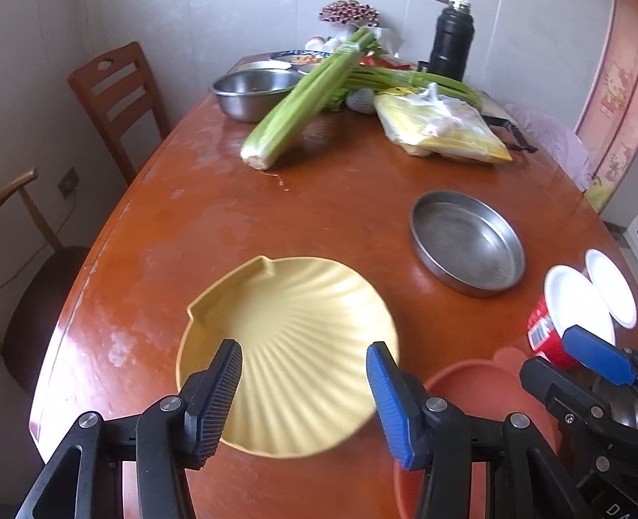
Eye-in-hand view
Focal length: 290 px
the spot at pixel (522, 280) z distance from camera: 27.1 centimetres
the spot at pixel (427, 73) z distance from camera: 50.6 centimetres
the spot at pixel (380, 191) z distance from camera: 34.2 centimetres
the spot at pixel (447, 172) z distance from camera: 39.0 centimetres
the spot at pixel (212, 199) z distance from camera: 31.5 centimetres
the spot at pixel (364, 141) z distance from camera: 42.2 centimetres
